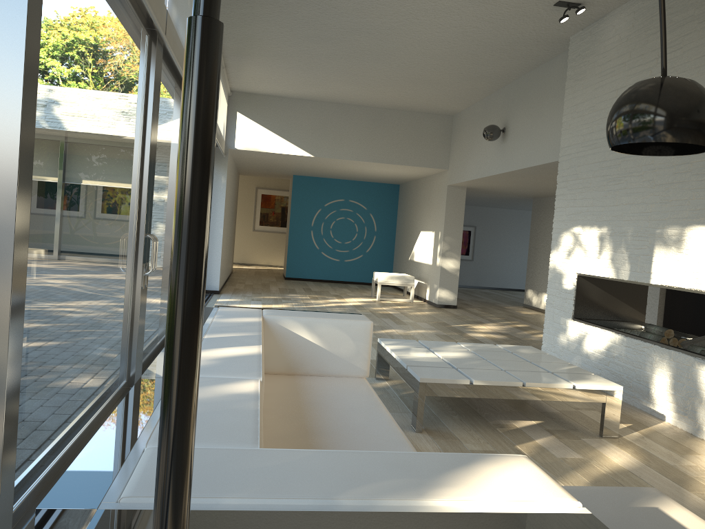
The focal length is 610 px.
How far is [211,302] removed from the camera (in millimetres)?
8198

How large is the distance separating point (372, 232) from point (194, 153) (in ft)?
41.5

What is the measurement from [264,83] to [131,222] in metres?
5.69

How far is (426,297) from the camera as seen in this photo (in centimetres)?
1041

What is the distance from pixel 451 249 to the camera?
32.0ft

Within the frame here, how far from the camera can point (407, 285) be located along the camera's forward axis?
10.2 metres

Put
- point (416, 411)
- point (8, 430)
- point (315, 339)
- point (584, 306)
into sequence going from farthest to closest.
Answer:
point (584, 306), point (416, 411), point (315, 339), point (8, 430)

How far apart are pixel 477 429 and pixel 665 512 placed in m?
1.87

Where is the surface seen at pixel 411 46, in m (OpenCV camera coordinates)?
(0.61, -2.18, 6.33)

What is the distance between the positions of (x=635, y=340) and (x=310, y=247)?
8982mm

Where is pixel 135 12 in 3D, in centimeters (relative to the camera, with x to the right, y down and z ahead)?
(-105, -118, 296)

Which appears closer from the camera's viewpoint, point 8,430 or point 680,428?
point 8,430

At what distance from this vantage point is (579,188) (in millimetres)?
5313

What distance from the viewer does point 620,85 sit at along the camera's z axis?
15.8ft

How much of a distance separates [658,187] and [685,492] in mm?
2207

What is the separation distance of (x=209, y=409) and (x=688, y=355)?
3.49 meters

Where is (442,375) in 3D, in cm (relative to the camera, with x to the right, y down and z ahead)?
(51, 68, 346)

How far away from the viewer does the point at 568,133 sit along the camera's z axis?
5589mm

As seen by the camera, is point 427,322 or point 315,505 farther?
point 427,322

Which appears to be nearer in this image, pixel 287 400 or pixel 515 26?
pixel 287 400

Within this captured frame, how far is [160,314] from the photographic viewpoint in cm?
450

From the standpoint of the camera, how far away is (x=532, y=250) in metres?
10.8

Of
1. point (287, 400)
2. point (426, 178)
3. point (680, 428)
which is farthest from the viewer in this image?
point (426, 178)
